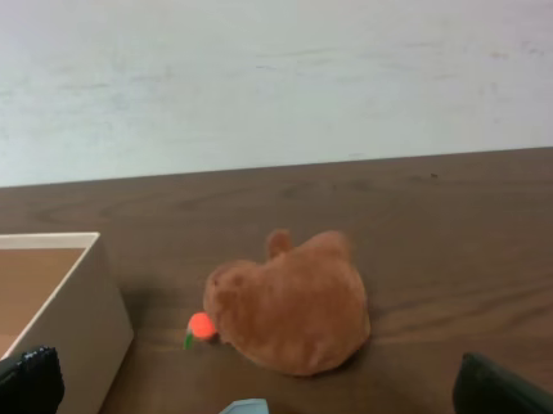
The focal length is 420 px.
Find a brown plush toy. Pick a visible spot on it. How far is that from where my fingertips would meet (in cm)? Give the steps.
Where the fingertips would meet: at (251, 382), depth ≈ 9.5 cm
Brown plush toy: at (286, 304), depth ≈ 26.8 cm
Ahead = object depth − fingertip depth = 26.8 − 9.5 = 17.3 cm
Right of the fingertips ≈ 2.2 cm
Down from the fingertips ≈ 1.3 cm
Total distance = √(ahead² + right² + down²) = √(17.3² + 2.2² + 1.3²) = 17.5 cm
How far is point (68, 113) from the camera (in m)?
0.577
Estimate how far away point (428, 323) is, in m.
0.328
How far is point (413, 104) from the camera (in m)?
0.564
